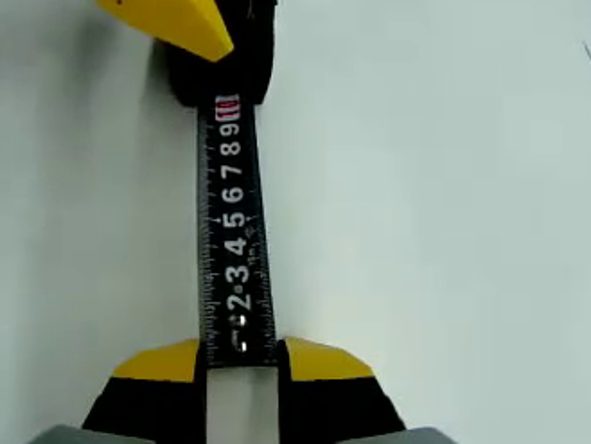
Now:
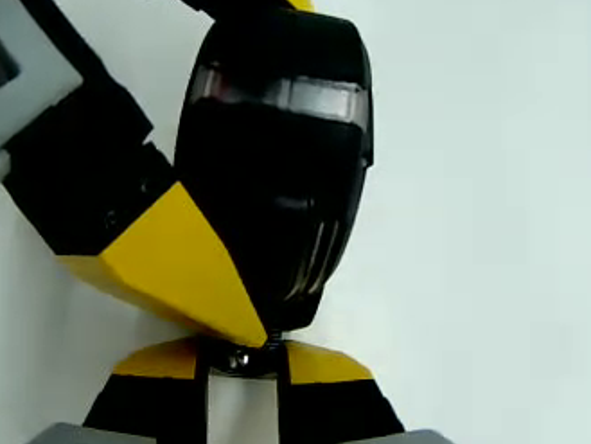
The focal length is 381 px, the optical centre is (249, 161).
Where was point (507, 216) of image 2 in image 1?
[437, 28]
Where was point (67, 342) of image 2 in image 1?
[90, 154]
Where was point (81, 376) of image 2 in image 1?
[104, 176]
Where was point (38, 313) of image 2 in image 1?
[64, 141]
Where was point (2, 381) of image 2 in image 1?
[32, 208]
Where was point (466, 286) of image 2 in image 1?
[410, 71]
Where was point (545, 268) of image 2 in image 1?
[482, 63]
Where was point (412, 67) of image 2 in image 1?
out of view
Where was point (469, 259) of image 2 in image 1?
[409, 54]
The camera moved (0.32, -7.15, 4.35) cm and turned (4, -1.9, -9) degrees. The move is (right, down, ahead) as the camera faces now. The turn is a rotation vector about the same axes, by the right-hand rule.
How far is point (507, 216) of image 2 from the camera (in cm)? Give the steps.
In image 1: (437, 28)
Lens distortion: too large to triangulate
Depth ≈ 14.9 cm
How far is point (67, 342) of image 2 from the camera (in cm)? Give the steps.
In image 1: (90, 154)
Lens distortion: too large to triangulate
Depth ≈ 12.1 cm
